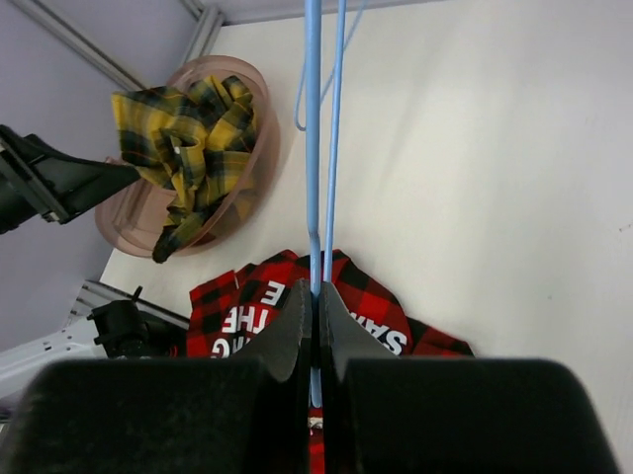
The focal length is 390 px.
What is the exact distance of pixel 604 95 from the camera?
545 millimetres

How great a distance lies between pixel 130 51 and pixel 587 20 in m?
0.883

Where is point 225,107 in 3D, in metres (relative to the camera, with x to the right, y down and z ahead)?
(-0.171, -0.241, 0.692)

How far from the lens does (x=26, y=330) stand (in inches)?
31.47

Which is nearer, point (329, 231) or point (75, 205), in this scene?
point (75, 205)

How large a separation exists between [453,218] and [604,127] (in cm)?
23.6

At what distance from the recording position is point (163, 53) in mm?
938

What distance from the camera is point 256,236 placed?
2.367 ft

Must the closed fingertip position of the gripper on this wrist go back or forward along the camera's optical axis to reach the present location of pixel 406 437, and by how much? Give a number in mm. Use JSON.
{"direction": "back", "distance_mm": 113}

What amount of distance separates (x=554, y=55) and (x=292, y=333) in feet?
2.275

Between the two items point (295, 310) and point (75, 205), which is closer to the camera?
point (295, 310)

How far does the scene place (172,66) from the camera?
0.965 metres

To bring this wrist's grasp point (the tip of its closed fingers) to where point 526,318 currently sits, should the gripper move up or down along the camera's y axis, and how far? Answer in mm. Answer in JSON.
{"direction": "down", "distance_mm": 80}

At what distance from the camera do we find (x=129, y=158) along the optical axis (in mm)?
708

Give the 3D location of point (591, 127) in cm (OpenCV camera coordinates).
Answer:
(38.1, -16.0, 53.8)

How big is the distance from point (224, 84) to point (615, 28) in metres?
0.635

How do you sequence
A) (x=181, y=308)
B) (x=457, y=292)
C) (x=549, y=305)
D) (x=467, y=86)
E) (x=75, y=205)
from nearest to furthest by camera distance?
(x=75, y=205) → (x=549, y=305) → (x=457, y=292) → (x=467, y=86) → (x=181, y=308)

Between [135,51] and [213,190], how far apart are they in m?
0.463

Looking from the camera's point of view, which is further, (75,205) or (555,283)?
(555,283)

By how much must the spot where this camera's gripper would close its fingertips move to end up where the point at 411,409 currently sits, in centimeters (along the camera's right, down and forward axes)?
(1.0, -0.3, -11.3)

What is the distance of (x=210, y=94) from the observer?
26.66 inches

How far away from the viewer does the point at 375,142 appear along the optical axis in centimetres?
67.9

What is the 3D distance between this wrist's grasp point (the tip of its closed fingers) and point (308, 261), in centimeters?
44.2

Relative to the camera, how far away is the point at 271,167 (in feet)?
2.371

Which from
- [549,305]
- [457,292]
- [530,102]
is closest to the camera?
[549,305]

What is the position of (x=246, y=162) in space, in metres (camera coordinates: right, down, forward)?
(-0.132, -0.142, 0.695)

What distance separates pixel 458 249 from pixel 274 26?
694mm
